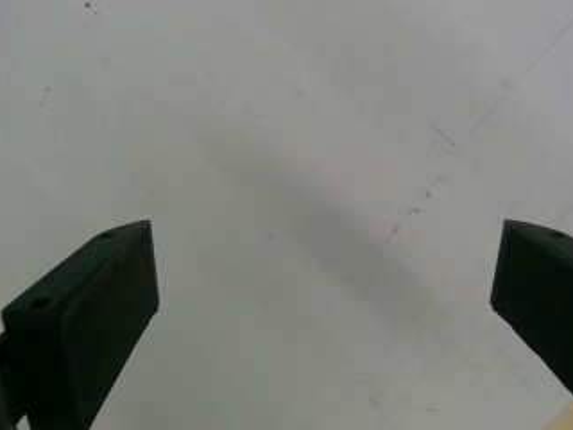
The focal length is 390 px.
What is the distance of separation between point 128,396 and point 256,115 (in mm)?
151

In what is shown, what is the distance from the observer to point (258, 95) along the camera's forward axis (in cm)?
17.4

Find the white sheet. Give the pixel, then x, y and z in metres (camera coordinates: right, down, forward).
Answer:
[287, 108], at (0.000, -0.048, 0.174)

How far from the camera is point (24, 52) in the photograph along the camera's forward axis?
0.588ft

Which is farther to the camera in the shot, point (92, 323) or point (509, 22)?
point (509, 22)

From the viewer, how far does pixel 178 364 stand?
18.9 cm

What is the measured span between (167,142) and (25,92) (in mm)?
71

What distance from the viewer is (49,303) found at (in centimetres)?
6.2

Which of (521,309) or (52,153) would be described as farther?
(52,153)

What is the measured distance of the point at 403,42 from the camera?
0.552 feet

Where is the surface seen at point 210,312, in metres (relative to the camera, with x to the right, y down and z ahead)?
(-0.036, 0.046, 0.186)

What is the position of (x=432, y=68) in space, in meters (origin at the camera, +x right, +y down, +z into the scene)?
(0.064, -0.064, 0.169)

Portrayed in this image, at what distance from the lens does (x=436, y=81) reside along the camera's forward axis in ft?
0.555

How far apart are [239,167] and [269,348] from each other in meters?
0.087

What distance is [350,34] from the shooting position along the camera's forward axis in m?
0.169

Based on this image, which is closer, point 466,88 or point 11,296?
point 466,88

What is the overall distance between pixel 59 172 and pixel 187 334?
0.319 ft

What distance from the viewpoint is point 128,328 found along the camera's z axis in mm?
84
